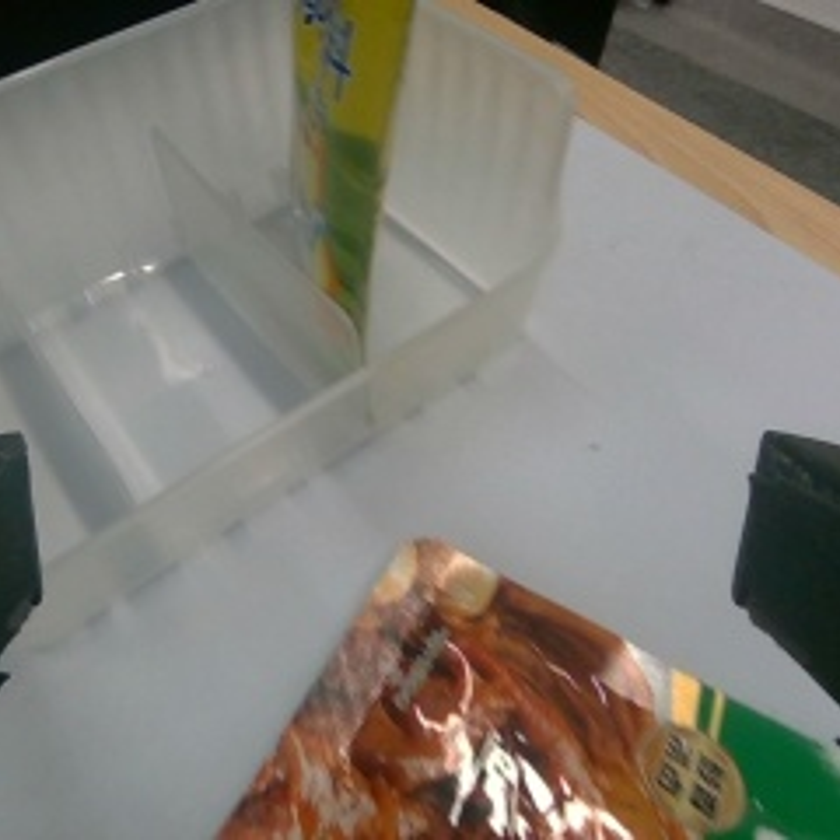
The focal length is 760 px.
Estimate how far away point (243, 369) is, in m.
0.29
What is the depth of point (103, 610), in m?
0.23
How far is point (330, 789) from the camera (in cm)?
19.5
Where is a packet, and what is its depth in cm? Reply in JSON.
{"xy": [495, 726], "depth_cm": 19.7}
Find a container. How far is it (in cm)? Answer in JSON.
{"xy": [8, 271], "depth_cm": 28.5}
